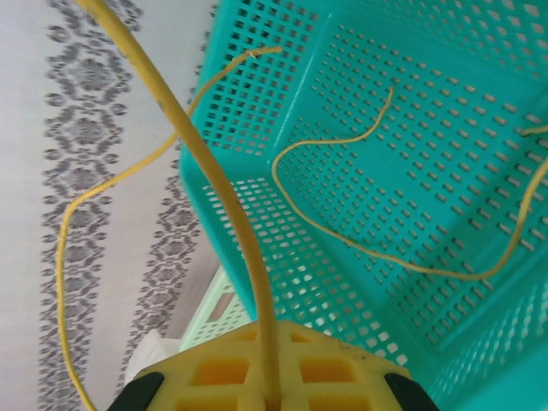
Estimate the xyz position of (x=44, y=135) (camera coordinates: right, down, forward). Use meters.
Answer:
(-0.227, -0.073, 0.329)

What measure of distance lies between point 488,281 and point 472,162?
0.265 feet

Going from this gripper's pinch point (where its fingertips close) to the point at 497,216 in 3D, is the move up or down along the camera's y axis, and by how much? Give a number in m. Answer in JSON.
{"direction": "up", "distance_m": 0.031}

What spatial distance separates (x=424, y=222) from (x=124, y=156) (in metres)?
0.32

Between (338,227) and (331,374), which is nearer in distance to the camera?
(331,374)

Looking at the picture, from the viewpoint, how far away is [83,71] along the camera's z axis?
31.1cm

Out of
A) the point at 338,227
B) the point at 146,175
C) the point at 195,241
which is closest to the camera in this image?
the point at 338,227

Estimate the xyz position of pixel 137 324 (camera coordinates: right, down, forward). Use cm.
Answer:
(-24.1, 20.4, 59.0)

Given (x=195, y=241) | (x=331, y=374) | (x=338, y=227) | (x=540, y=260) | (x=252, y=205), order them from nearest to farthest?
(x=331, y=374) → (x=540, y=260) → (x=338, y=227) → (x=252, y=205) → (x=195, y=241)

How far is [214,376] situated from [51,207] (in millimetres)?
393

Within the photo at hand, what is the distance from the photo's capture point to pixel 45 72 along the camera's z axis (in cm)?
29.8

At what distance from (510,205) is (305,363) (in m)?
0.20

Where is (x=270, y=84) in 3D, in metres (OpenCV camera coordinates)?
(-0.004, -0.134, 0.361)

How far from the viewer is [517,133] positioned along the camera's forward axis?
0.21 meters

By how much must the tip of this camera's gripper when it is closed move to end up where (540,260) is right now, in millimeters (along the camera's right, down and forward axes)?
(158, -5, 105)

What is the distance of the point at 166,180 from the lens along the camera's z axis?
43.0 cm

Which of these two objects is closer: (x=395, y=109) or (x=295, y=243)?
(x=395, y=109)

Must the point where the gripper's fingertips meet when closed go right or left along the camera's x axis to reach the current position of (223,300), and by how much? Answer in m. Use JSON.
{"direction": "left", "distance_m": 0.061}

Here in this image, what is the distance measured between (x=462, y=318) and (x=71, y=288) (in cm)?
47.9

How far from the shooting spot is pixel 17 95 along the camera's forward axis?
0.30 m

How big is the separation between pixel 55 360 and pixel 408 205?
602 mm

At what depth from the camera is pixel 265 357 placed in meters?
0.06

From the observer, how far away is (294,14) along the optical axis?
325 mm

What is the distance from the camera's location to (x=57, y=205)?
0.38 m

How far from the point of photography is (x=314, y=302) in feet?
0.93

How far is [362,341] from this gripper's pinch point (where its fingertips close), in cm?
19.6

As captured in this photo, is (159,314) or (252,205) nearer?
(252,205)
